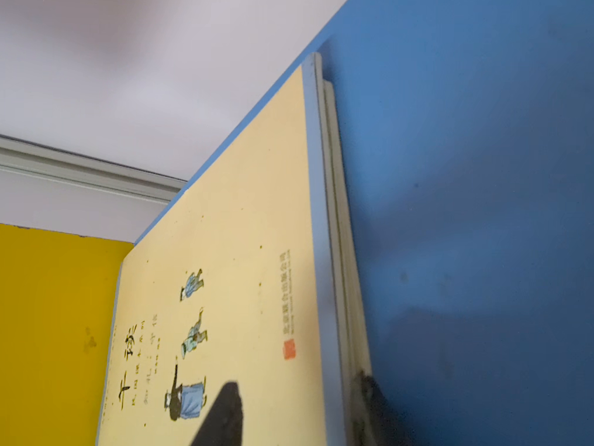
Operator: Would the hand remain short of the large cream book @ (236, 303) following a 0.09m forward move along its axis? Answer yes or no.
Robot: No
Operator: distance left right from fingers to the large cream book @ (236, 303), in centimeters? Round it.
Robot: Estimate: 2cm to the left.
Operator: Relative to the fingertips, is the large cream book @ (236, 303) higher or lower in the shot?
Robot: The large cream book @ (236, 303) is higher in the shot.
